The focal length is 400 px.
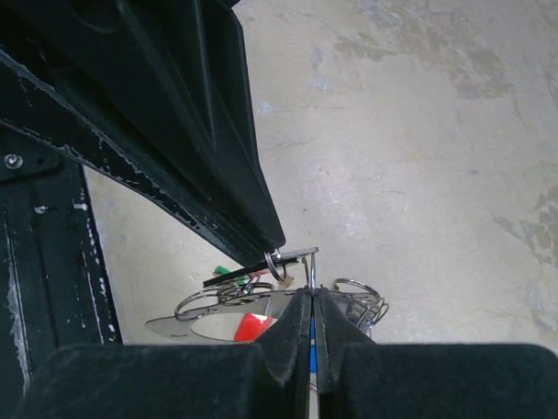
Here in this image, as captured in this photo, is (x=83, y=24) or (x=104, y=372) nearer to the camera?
(x=104, y=372)

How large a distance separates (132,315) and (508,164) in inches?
15.87

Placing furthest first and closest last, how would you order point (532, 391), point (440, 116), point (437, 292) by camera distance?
point (440, 116) > point (437, 292) > point (532, 391)

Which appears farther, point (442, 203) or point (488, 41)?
point (488, 41)

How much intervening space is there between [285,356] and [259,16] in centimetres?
46.7

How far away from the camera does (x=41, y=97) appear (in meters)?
0.089

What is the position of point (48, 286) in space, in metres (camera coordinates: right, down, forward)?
(-0.184, 0.061, 0.336)

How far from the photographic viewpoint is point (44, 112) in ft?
0.301

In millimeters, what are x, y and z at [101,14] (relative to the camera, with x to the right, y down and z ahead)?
(-34, -38, 81)

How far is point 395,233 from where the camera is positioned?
37.5 centimetres

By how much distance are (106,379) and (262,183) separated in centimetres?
9.7

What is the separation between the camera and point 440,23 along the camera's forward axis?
0.490 m

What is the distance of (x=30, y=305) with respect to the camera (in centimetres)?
32.9

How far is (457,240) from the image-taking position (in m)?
0.377

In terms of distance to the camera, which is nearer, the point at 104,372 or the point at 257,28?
the point at 104,372

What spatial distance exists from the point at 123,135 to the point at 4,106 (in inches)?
0.92

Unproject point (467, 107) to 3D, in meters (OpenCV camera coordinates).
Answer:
(0.219, -0.119, 0.441)

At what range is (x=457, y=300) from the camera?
1.160 ft

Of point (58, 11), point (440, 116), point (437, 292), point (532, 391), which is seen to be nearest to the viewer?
point (532, 391)

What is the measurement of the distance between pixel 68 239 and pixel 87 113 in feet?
0.971

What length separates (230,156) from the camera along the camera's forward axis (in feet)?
0.379

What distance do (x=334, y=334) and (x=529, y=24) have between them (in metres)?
0.596

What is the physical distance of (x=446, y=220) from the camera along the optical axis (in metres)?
0.384
